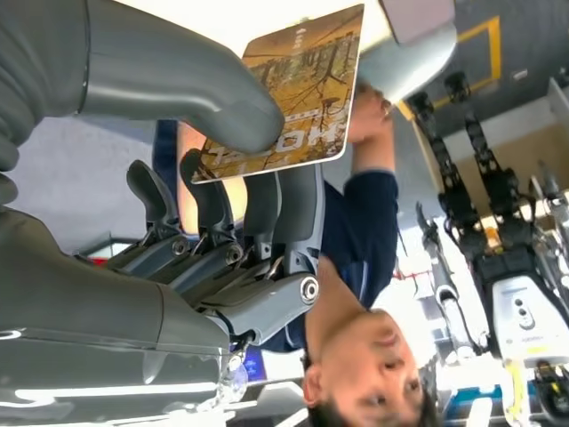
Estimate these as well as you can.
<question>What depth would a depth sensor at the camera report for pixel (232,32)?</question>
<answer>about 0.39 meters</answer>
<question>Please compute the straight-line distance between pixel (368,39) and pixel (559,149).</question>
<answer>about 3.78 meters</answer>
<question>Tell me the distance from the viewpoint to pixel (559,149).</question>
<answer>about 3.40 meters</answer>
